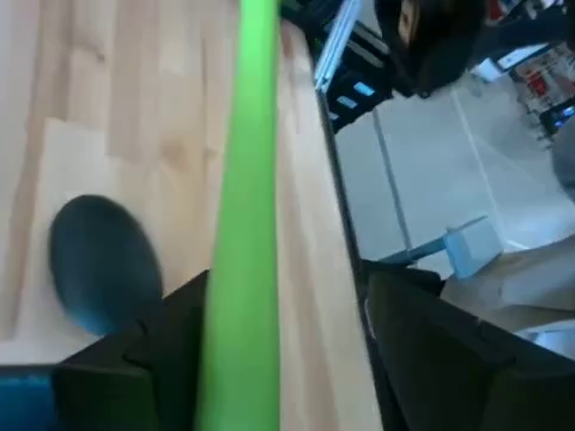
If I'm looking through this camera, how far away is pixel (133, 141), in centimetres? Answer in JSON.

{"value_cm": 30.9}

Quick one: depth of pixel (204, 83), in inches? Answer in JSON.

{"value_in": 15.5}

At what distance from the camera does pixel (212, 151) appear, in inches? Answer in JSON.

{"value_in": 14.4}

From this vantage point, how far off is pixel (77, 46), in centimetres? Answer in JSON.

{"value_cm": 30.4}

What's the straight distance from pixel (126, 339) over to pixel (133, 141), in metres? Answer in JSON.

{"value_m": 0.275}

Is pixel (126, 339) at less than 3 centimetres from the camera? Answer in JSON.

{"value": false}

